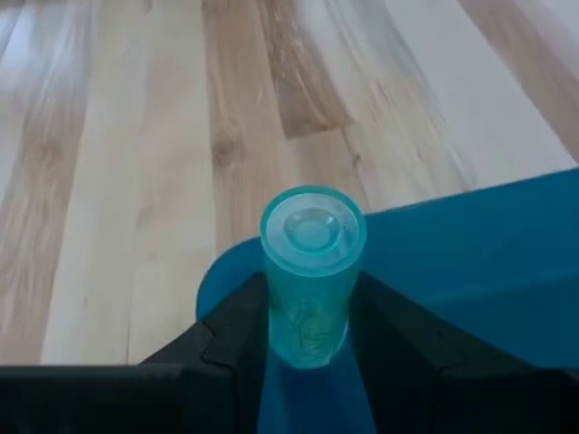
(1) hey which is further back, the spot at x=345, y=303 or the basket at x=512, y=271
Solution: basket at x=512, y=271
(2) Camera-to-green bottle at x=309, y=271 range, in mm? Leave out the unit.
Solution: 86
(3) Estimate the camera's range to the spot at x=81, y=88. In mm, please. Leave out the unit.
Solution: 282
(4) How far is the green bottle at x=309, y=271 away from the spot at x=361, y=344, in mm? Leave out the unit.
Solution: 24
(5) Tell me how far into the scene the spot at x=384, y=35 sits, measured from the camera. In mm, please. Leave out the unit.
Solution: 261
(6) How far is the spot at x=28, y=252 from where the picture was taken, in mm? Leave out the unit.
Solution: 209
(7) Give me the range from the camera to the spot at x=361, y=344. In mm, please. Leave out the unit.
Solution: 94
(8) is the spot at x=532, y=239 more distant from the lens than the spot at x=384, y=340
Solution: Yes
